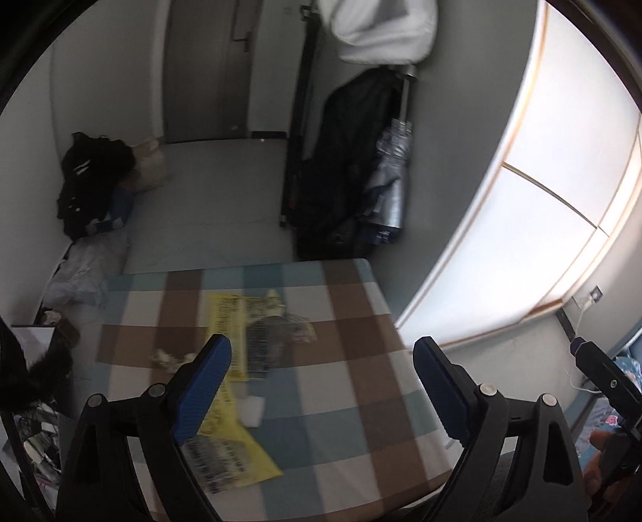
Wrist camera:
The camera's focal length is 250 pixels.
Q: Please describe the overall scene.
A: A dark two-jawed gripper is positioned over a covered table on which yellow packaging and small scraps lie. Beyond the table is a pale-floored room with a closed door, dark items hanging by a wall and bags on the floor. A large, brightly lit white panel stands on the right.
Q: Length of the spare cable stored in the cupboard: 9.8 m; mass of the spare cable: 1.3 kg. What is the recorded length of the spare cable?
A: The recorded length of the spare cable is 9.8 m.
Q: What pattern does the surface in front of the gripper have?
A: The surface has a checked pattern of brown, white and blue-grey.
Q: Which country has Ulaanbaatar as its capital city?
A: Mongolia
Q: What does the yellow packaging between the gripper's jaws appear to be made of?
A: It appears to be made of thin, flexible plastic film.
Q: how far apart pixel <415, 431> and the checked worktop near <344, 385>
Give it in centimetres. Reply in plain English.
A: Looks like 11.2 centimeters.
